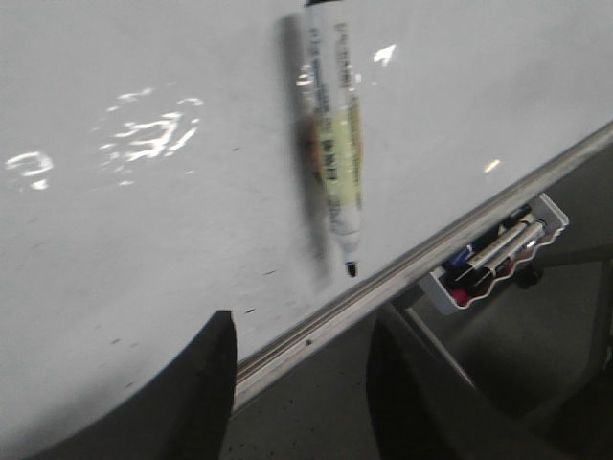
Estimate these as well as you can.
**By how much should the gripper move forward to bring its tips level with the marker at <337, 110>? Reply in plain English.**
The gripper's remaining advance to be level with the marker at <337, 110> is 10.7 cm.

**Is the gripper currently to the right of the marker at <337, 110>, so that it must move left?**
No.

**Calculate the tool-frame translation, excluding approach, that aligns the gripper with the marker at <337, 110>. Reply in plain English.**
The in-plane displacement from the gripper axis to the marker at <337, 110> amounts to 1.5 cm right and 4.1 cm up.

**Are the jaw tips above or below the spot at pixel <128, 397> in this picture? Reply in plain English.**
In the picture, the jaw tips are above the spot at pixel <128, 397>.

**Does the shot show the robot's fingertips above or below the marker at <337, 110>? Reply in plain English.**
The robot's fingertips appear below the marker at <337, 110> in the shot.

